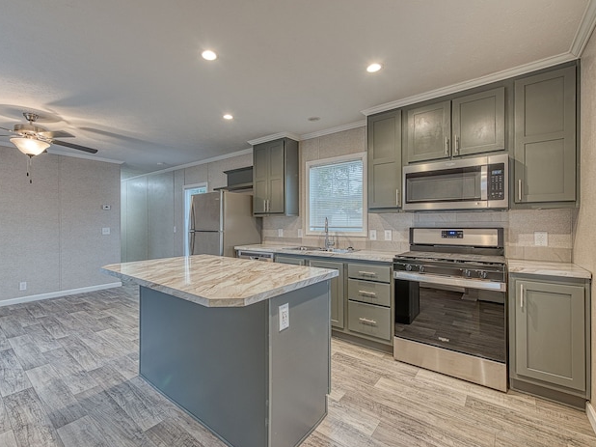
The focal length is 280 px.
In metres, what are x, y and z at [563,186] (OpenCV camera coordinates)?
(2.01, -0.28, 2.14)

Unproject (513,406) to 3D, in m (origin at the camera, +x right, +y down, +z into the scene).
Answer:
(1.52, 1.29, 1.98)

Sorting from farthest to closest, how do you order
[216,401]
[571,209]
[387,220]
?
[387,220]
[571,209]
[216,401]

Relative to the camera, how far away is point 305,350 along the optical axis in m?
1.67

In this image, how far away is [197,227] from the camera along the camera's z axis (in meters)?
4.49

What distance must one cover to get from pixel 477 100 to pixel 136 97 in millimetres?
3246

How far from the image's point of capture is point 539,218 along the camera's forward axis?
2463 mm

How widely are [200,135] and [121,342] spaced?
284 cm

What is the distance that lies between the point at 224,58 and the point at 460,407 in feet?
10.2

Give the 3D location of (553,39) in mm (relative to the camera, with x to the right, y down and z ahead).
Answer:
(1759, -1271, 1952)

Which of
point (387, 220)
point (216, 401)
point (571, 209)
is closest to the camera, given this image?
point (216, 401)

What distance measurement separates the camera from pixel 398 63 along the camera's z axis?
7.38ft

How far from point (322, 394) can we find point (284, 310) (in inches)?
30.5

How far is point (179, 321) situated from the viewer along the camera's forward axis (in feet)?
6.59

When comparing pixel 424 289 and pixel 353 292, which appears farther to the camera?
pixel 353 292

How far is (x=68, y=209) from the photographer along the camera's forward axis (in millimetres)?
5032

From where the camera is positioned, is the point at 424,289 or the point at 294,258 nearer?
the point at 424,289

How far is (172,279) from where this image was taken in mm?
1623

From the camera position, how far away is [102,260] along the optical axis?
5439 millimetres

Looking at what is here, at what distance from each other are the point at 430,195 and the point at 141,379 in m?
3.03

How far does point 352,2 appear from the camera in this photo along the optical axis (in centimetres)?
163

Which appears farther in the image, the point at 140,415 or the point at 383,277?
the point at 383,277

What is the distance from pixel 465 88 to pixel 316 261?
220 cm
